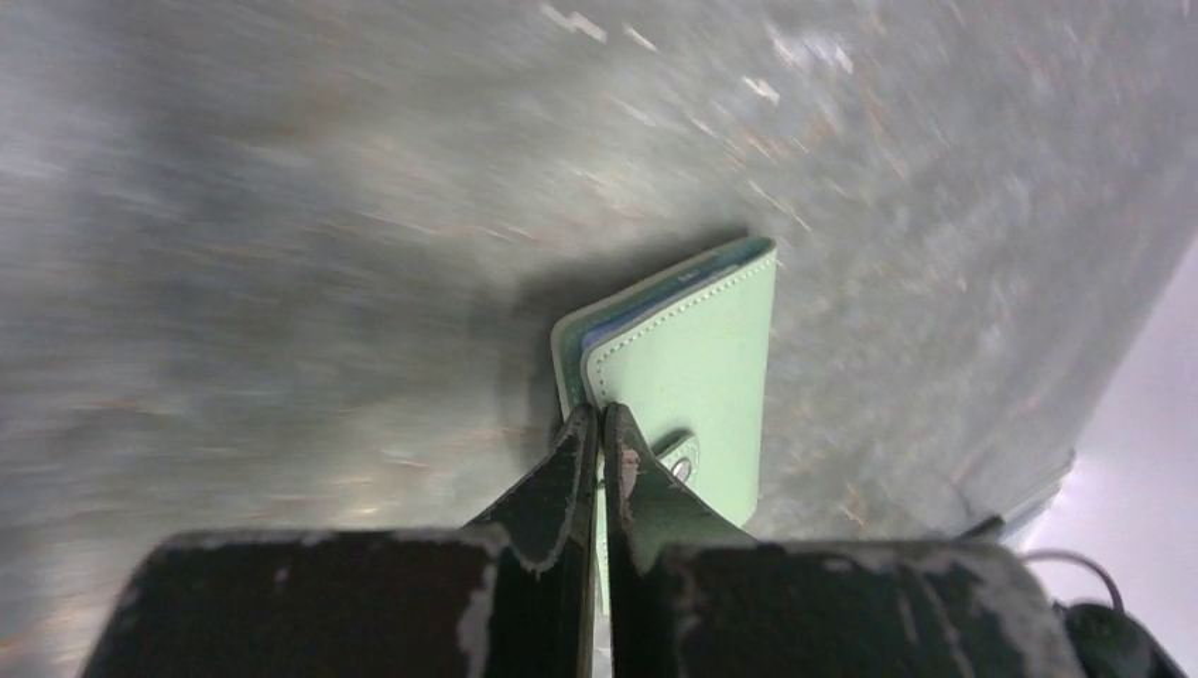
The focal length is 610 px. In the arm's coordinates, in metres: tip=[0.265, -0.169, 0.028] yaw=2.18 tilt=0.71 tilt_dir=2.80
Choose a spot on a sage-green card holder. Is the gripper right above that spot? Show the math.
Sage-green card holder: at (663, 349)
Where the gripper would land: (553, 377)
Offset right in the picture ≈ 0.020 m
Offset up in the picture ≈ 0.012 m
Picture right, in the arm's axes = (cos(yaw), sin(yaw)) = (cos(2.18), sin(2.18)) = (-0.572, 0.820)
Picture up, in the arm's axes = (-sin(yaw), cos(yaw)) = (-0.820, -0.572)
Move = offset right * picture right + offset up * picture up = 0.020 * (-0.572, 0.820) + 0.012 * (-0.820, -0.572) = (-0.021, 0.010) m
Target = tip + move = (0.265, -0.169) + (-0.021, 0.010) = (0.244, -0.159) m
Length of the move = sqrt((-0.021)^2 + 0.010^2) = 0.023 m
Lined up (within 0.02 m)? 0.023 >= 0.02, so no
